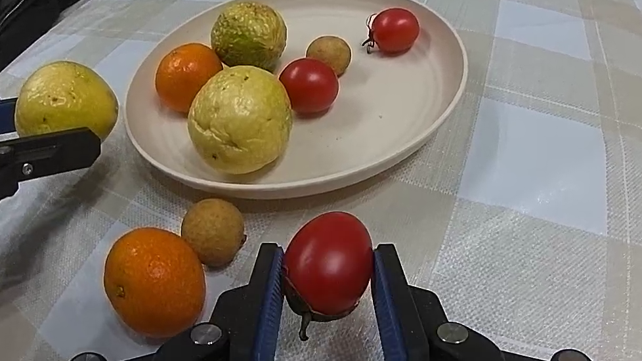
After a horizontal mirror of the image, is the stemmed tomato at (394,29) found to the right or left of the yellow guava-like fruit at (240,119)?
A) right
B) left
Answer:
B
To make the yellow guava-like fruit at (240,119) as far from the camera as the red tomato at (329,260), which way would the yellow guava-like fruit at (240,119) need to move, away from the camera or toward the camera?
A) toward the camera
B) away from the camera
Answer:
A
